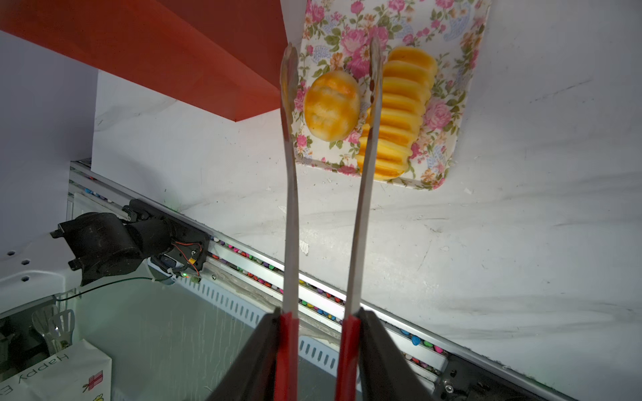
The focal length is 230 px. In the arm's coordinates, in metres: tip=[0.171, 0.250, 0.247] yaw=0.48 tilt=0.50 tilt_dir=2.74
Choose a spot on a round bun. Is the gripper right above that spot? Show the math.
Round bun: pixel (332, 104)
Where the gripper would land: (318, 324)
Error right in the picture ≈ -0.046 m (measured parallel to the ground, though from here the point appears right of the landing spot)
Error up in the picture ≈ 0.139 m
Picture right, in the arm's axes = (cos(yaw), sin(yaw)) = (cos(0.48), sin(0.48)) = (0.887, 0.462)
Picture up, in the arm's axes = (-sin(yaw), cos(yaw)) = (-0.462, 0.887)
Move = error right * picture right + error up * picture up = -0.046 * (0.887, 0.462) + 0.139 * (-0.462, 0.887) = (-0.105, 0.102) m
Goal = tip + move = (0.171, 0.250) + (-0.105, 0.102) = (0.066, 0.352) m
Length of the move = sqrt((-0.105)^2 + 0.102^2) = 0.146 m
Lined up (within 0.02 m)? 0.146 >= 0.02, so no
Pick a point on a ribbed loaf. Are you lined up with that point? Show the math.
Ribbed loaf: pixel (400, 111)
Where the gripper would land: (318, 324)
Error right in the picture ≈ 0.031 m
Error up in the picture ≈ 0.126 m
Picture right, in the arm's axes = (cos(yaw), sin(yaw)) = (cos(0.48), sin(0.48)) = (0.887, 0.462)
Picture up, in the arm's axes = (-sin(yaw), cos(yaw)) = (-0.462, 0.887)
Move = error right * picture right + error up * picture up = 0.031 * (0.887, 0.462) + 0.126 * (-0.462, 0.887) = (-0.031, 0.126) m
Goal = tip + move = (0.171, 0.250) + (-0.031, 0.126) = (0.140, 0.376) m
Length of the move = sqrt((-0.031)^2 + 0.126^2) = 0.130 m
Lined up (within 0.02 m)? 0.130 >= 0.02, so no
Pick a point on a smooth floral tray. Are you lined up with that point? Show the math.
Smooth floral tray: pixel (466, 52)
Where the gripper would land: (318, 324)
Error right in the picture ≈ 0.102 m
Error up in the picture ≈ 0.194 m
Picture right, in the arm's axes = (cos(yaw), sin(yaw)) = (cos(0.48), sin(0.48)) = (0.887, 0.462)
Picture up, in the arm's axes = (-sin(yaw), cos(yaw)) = (-0.462, 0.887)
Move = error right * picture right + error up * picture up = 0.102 * (0.887, 0.462) + 0.194 * (-0.462, 0.887) = (0.001, 0.219) m
Goal = tip + move = (0.171, 0.250) + (0.001, 0.219) = (0.172, 0.469) m
Length of the move = sqrt(0.001^2 + 0.219^2) = 0.219 m
Lined up (within 0.02 m)? 0.219 >= 0.02, so no
